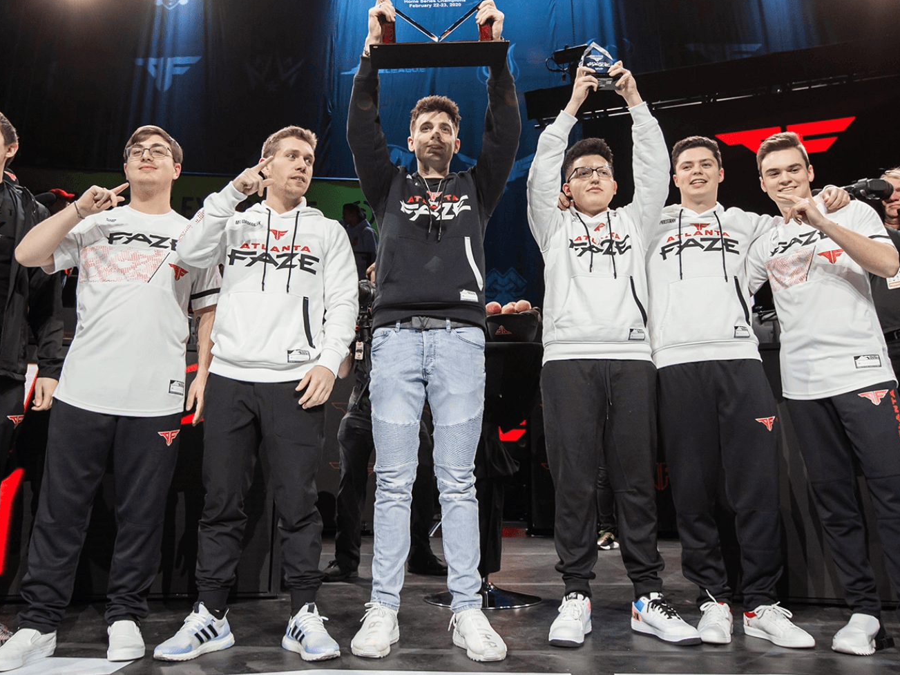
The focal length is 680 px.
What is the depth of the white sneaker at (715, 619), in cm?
235.0
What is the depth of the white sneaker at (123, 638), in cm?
215.2
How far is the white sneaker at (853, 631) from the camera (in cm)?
227.9
